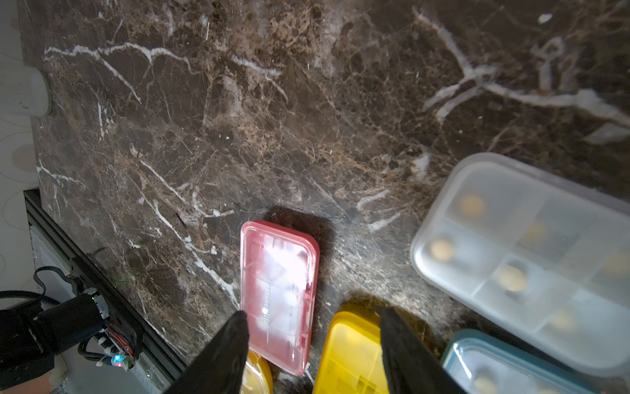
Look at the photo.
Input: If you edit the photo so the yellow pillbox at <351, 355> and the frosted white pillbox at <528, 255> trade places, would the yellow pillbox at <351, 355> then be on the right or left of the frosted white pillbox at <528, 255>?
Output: right
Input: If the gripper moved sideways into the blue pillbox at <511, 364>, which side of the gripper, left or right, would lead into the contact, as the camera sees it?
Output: right
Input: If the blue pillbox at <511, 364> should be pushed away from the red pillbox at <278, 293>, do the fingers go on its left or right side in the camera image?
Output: left
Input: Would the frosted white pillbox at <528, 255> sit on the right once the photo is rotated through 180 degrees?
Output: no
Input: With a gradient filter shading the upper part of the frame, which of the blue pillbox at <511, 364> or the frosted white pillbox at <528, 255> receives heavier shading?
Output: the frosted white pillbox
